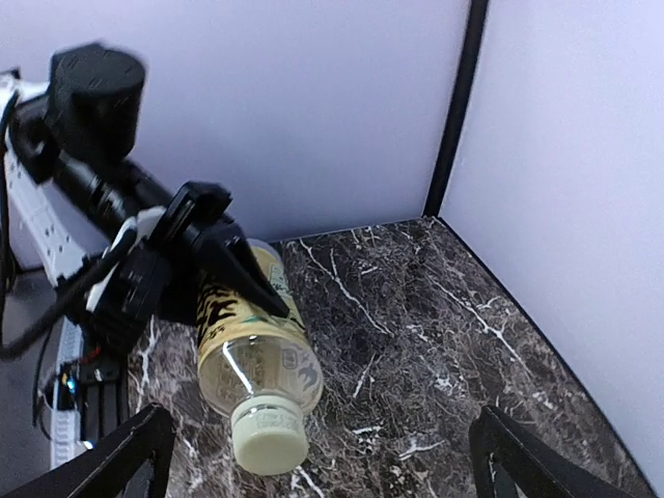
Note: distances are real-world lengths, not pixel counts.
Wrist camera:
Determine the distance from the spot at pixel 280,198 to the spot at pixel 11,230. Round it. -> Straight line: 59 centimetres.
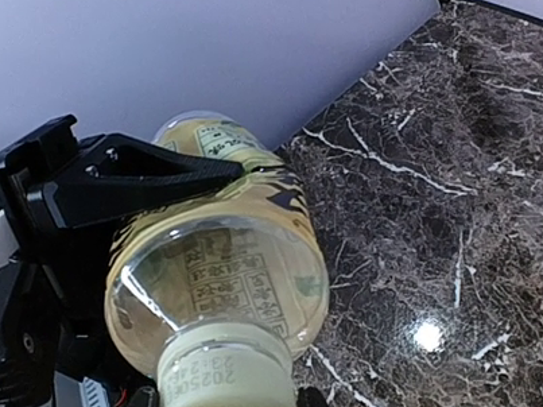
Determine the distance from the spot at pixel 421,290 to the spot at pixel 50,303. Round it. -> Straight line: 37 centimetres.
